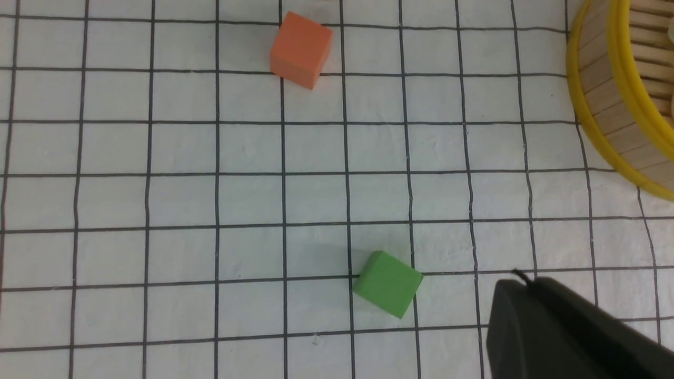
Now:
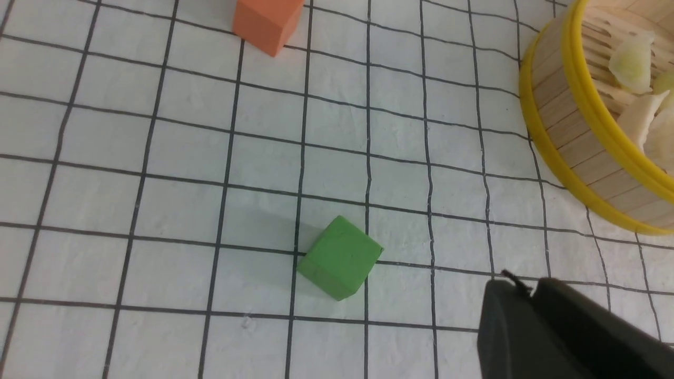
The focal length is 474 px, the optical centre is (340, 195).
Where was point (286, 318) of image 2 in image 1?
[348, 333]
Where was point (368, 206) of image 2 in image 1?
[412, 223]
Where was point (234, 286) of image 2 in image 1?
[302, 312]
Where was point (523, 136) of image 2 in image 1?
[569, 121]
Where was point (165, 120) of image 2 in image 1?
[226, 175]
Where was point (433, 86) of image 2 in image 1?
[471, 84]
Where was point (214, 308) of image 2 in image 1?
[289, 331]
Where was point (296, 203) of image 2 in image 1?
[346, 231]
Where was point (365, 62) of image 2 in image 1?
[400, 73]
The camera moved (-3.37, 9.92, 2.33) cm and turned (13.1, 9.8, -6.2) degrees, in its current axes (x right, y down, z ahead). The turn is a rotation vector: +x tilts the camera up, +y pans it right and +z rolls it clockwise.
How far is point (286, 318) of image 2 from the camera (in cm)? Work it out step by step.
In image 1: (348, 333)
Lens distortion: small
With the camera's turn undone = (348, 333) rotated by (-13.1, -9.8, 6.2) degrees = (240, 460)
Disparity in y = 460 - 318 = 142 px
Pixels from centre = 460 - 195 = 265 px
Depth = (focal length · move down - pixels from centre · move ahead) / disparity = (474 · 9.92 - 265 · 2.33) / 142 = (4702.08 - 617.45) / 142 = 4084.63 / 142 = 28.8 cm
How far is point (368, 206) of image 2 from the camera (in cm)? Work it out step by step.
In image 1: (412, 223)
Lens distortion: small
With the camera's turn undone = (412, 223) rotated by (-13.1, -9.8, 6.2) degrees = (322, 338)
Disparity in y = 338 - 206 = 132 px
Pixels from centre = 338 - 195 = 143 px
Depth = (focal length · move down - pixels from centre · move ahead) / disparity = (474 · 9.92 - 143 · 2.33) / 132 = (4702.08 - 333.19) / 132 = 4368.89 / 132 = 33.1 cm
